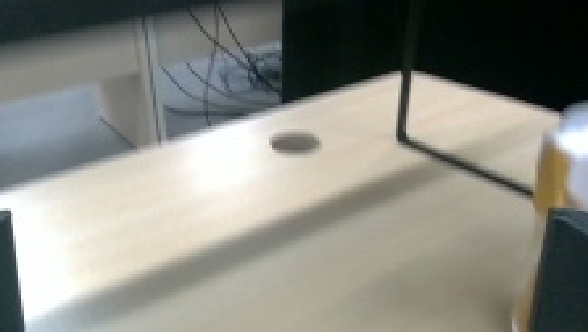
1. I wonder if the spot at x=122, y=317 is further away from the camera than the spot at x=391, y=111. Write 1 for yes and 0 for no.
0
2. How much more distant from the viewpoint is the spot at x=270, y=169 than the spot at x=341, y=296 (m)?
0.112
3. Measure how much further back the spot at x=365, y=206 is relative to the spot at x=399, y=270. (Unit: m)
0.054
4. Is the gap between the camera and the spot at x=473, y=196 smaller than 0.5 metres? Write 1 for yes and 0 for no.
1
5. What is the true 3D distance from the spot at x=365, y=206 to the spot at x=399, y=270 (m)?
0.060
